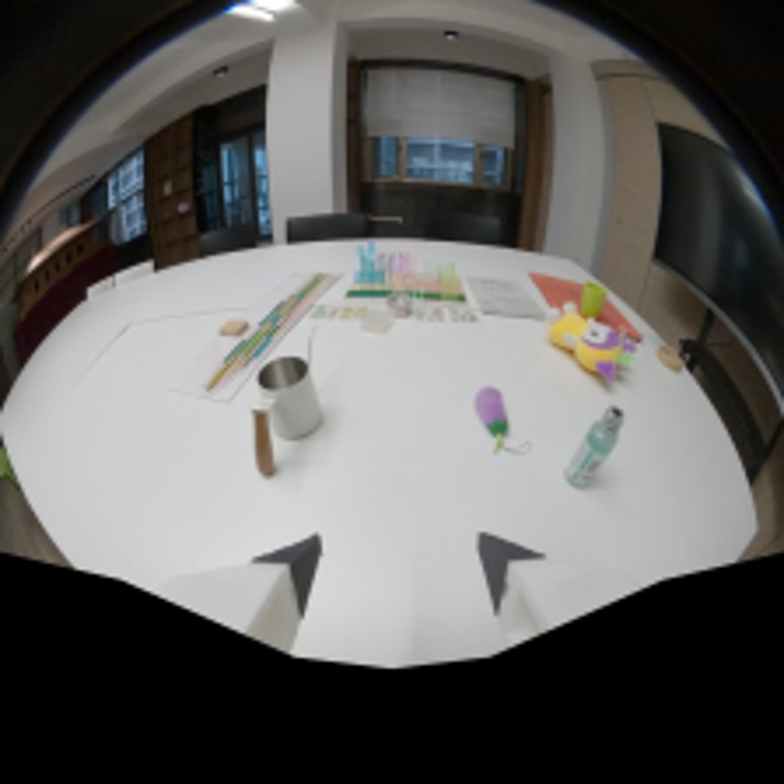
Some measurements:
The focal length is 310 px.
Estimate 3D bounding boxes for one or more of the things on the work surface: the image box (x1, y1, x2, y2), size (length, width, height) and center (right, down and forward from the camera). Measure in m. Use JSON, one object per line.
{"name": "purple eggplant toy", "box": [476, 385, 508, 455], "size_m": [0.084, 0.034, 0.031], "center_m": [0.141, 0.036, 0.407]}

